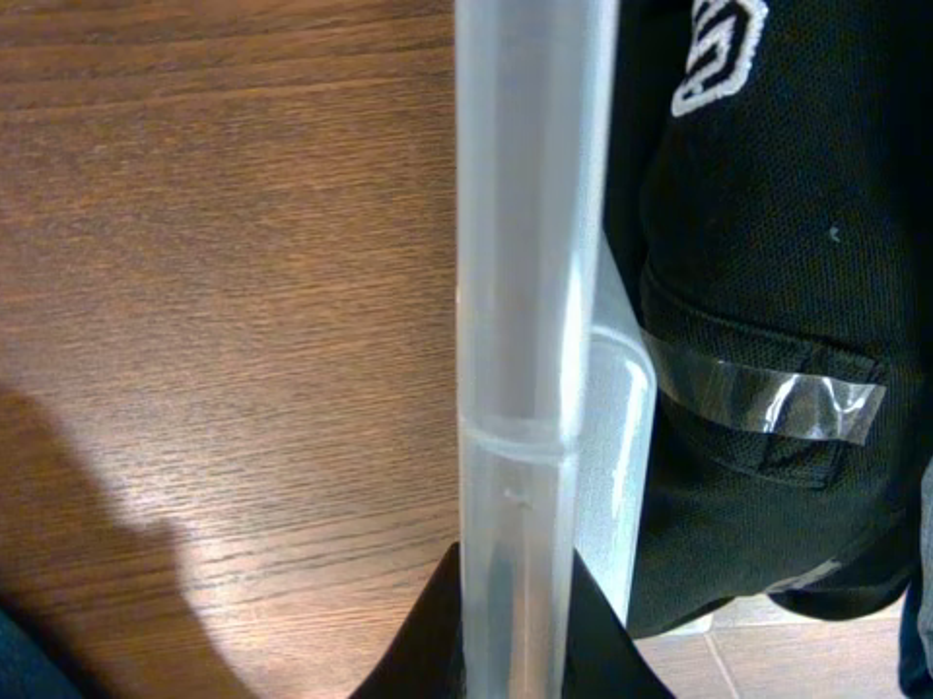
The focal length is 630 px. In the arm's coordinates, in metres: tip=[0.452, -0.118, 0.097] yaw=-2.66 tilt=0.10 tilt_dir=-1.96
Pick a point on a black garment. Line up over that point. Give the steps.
Black garment: pixel (795, 280)
Spot straight below the gripper: (490, 326)
Offset right in the picture ≈ 0.061 m
Offset up in the picture ≈ 0.032 m
Picture right, in the arm's axes = (cos(yaw), sin(yaw)) = (cos(-2.66), sin(-2.66)) = (-0.886, -0.463)
Picture up, in the arm's axes = (-sin(yaw), cos(yaw)) = (0.463, -0.886)
Move = offset right × picture right + offset up × picture up = 0.061 × (-0.886, -0.463) + 0.032 × (0.463, -0.886) = (-0.039, -0.057) m
Target = tip + move = (0.452, -0.118) + (-0.039, -0.057) = (0.413, -0.175) m
Length of the move = √((-0.039)² + (-0.057)²) = 0.069 m
Lined up before moving (within 0.02 m)? 0.069 ≥ 0.02, so no
